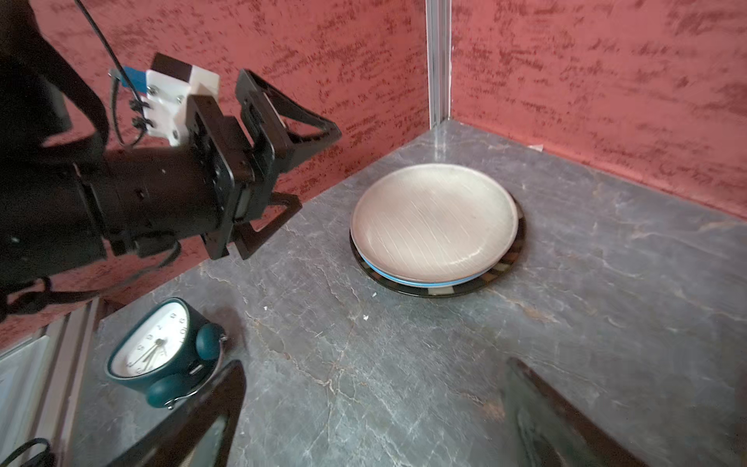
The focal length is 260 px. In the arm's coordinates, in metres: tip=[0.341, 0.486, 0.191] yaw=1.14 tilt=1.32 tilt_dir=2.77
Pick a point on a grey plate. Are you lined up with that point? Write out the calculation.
Grey plate: pixel (434, 222)
Spot straight below the gripper: below the image
Offset right in the image ≈ 0.063 m
Offset up in the image ≈ 0.232 m
Image right, in the arm's axes = (cos(yaw), sin(yaw)) = (cos(1.14), sin(1.14)) = (0.418, 0.909)
Image up, in the arm's axes = (-sin(yaw), cos(yaw)) = (-0.909, 0.418)
Move = offset right × image right + offset up × image up = 0.063 × (0.418, 0.909) + 0.232 × (-0.909, 0.418) = (-0.185, 0.154) m
Goal = tip + move = (0.341, 0.486) + (-0.185, 0.154) = (0.156, 0.640) m
Distance to move = √((-0.185)² + 0.154²) = 0.241 m
Lined up (within 0.02 m)? 0.241 ≥ 0.02, so no
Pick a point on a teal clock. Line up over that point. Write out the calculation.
Teal clock: pixel (158, 347)
Spot straight below the gripper: below the image
Offset right in the image ≈ -0.253 m
Offset up in the image ≈ 0.094 m
Image right, in the arm's axes = (cos(yaw), sin(yaw)) = (cos(1.14), sin(1.14)) = (0.418, 0.909)
Image up, in the arm's axes = (-sin(yaw), cos(yaw)) = (-0.909, 0.418)
Move = offset right × image right + offset up × image up = -0.253 × (0.418, 0.909) + 0.094 × (-0.909, 0.418) = (-0.191, -0.191) m
Goal = tip + move = (0.341, 0.486) + (-0.191, -0.191) = (0.150, 0.295) m
Distance to move = √((-0.191)² + (-0.191)²) = 0.270 m
Lined up already (within 0.02 m)? 0.270 ≥ 0.02, so no
